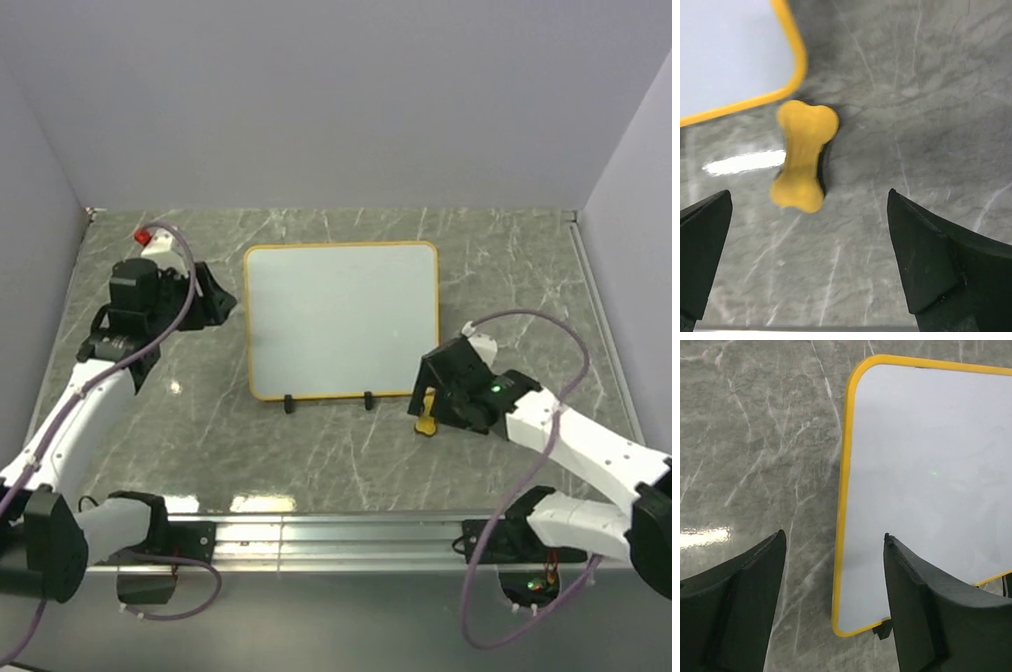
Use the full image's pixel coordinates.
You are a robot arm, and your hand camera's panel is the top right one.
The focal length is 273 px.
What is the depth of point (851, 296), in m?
0.230
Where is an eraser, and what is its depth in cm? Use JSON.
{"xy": [802, 156], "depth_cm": 17.5}
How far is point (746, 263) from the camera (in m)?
0.239
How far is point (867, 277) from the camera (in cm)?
22.0
